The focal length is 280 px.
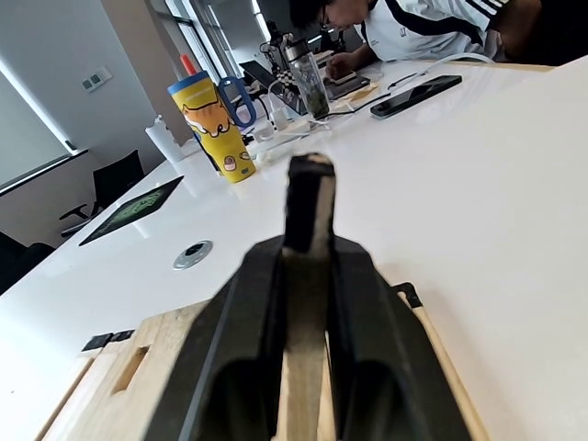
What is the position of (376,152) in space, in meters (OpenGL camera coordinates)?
(0.115, 0.122, -0.417)

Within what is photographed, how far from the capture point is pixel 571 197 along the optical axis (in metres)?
0.20

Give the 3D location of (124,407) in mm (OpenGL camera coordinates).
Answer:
(-115, -114, -183)

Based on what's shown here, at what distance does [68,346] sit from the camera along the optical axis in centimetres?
32.9

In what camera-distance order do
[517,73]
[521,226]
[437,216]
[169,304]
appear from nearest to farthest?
[521,226] → [437,216] → [169,304] → [517,73]

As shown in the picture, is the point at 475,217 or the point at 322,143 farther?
the point at 322,143

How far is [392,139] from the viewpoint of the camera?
0.43 metres

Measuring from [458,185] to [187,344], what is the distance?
27.9 centimetres

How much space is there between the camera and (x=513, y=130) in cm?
30.2

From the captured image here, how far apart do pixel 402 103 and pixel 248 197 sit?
341 millimetres

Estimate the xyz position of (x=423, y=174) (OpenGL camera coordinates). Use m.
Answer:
(0.136, 0.066, -0.309)

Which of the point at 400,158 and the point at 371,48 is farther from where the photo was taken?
the point at 371,48

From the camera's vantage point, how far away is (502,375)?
133mm

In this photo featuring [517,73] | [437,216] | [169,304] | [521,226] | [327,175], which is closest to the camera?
[327,175]

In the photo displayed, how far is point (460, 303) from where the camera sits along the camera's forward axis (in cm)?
17.1

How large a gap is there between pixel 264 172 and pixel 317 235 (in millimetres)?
532

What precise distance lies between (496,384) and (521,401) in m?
0.01

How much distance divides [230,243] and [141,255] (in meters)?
0.21

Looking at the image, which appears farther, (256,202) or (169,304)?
(256,202)

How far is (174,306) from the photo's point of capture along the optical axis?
0.999ft

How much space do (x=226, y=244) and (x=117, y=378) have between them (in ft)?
0.63

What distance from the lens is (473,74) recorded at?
511 millimetres

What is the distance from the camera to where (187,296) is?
0.31 metres
